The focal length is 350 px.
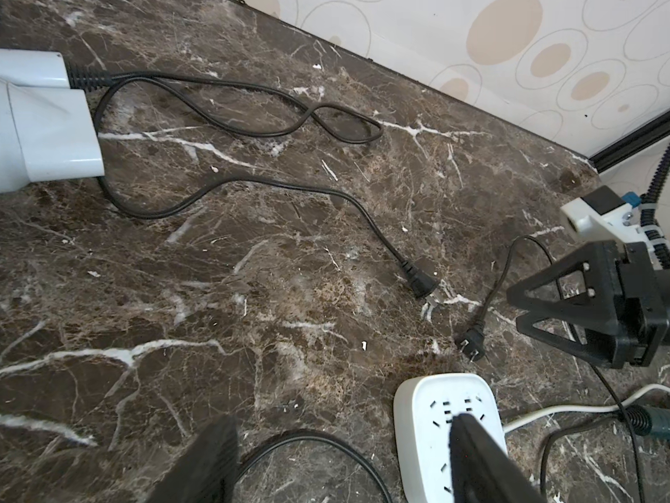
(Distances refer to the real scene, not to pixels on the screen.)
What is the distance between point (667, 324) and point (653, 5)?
19.20 inches

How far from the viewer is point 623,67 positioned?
0.555 m

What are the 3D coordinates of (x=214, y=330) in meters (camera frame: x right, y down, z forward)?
(-0.089, 0.054, 0.260)

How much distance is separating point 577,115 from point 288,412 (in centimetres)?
72.4

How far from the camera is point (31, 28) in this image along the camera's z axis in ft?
0.910

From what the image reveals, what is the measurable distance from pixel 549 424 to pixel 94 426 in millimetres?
420

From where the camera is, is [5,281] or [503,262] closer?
[5,281]

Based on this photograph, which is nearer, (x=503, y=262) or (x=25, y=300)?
(x=25, y=300)

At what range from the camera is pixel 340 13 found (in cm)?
45.6

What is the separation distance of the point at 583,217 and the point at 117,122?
42.6 cm

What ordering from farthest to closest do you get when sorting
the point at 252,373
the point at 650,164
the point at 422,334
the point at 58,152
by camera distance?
the point at 650,164
the point at 422,334
the point at 252,373
the point at 58,152

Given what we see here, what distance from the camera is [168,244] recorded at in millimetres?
267

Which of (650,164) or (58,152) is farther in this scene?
(650,164)

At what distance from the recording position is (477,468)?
0.257 ft

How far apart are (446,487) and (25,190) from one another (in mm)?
361

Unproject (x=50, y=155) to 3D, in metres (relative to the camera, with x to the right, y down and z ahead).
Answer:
(-0.170, -0.054, 0.207)

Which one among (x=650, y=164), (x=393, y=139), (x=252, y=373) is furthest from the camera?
(x=650, y=164)

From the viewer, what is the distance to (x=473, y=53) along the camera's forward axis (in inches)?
20.56

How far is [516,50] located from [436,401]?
0.509m

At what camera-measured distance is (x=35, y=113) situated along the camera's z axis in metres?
0.205

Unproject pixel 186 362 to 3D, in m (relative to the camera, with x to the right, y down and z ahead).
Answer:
(-0.102, 0.071, 0.244)

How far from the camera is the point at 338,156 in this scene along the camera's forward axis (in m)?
0.382

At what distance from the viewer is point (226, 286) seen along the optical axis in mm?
275
